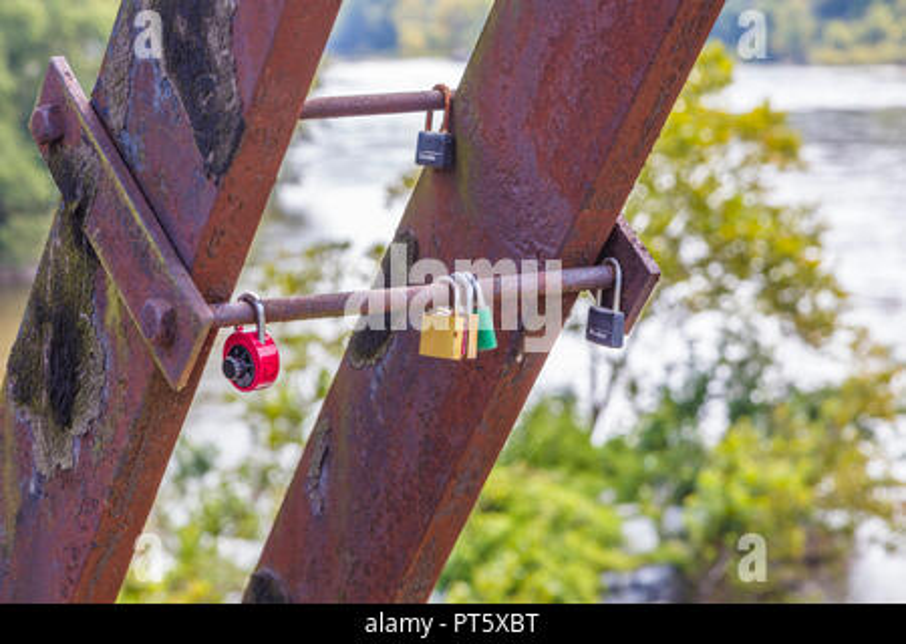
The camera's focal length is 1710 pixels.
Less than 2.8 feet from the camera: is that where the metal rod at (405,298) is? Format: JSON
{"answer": false}
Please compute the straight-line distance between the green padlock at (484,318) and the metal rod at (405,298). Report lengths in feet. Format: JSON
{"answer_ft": 0.3}
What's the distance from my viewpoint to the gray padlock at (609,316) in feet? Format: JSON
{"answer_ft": 4.9}
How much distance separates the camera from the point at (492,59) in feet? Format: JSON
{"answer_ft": 4.8}
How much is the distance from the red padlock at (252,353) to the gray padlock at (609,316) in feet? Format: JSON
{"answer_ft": 1.0}
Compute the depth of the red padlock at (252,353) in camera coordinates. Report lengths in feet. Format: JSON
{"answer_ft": 4.5}
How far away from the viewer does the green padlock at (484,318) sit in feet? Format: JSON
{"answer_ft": 4.6}
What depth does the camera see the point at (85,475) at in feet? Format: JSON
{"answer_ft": 4.8}
